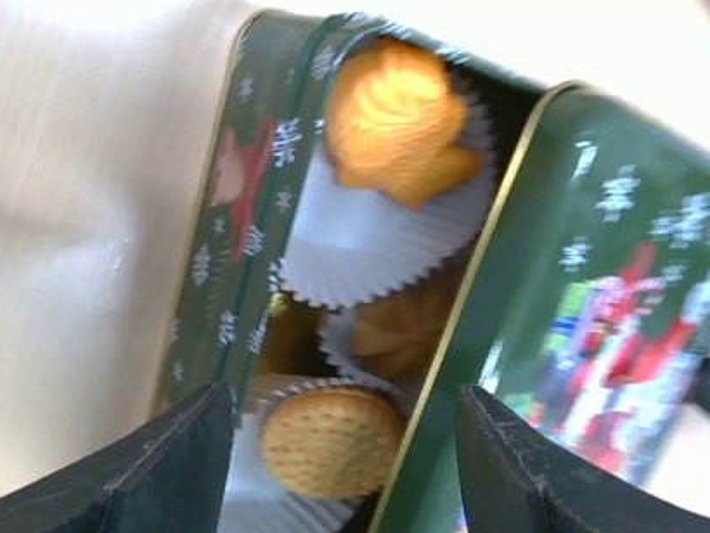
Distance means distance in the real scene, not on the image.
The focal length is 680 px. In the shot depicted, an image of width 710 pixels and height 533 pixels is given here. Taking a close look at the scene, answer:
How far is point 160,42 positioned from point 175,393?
96mm

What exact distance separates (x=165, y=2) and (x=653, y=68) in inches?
7.99

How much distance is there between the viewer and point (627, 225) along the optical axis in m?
0.183

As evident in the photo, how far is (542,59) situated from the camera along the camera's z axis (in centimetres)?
25.2

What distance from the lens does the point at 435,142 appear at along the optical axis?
0.602ft

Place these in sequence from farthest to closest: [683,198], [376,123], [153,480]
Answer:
[683,198], [376,123], [153,480]

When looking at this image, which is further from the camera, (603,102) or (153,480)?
(603,102)

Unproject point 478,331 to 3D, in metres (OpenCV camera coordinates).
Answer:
(0.032, 0.017, 0.173)

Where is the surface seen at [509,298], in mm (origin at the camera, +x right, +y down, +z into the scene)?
(39, 8, 168)

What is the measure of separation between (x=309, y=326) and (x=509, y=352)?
0.066 metres

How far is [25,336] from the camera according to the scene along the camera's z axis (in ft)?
0.619

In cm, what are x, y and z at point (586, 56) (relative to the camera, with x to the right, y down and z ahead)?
(8.8, -8.0, 26.3)

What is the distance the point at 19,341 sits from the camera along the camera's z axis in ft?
0.618

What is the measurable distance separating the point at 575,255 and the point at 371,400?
79mm

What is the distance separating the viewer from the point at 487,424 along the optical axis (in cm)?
11.5

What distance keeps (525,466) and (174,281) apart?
0.139 metres

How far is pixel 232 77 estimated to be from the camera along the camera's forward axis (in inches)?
7.35

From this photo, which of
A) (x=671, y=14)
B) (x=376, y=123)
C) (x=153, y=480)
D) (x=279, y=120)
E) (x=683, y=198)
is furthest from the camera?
(x=671, y=14)

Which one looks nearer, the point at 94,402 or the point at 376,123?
the point at 376,123

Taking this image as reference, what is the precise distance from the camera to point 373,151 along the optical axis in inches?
7.09

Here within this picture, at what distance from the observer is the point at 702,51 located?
29.7 cm

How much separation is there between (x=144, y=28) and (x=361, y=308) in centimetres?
9.7
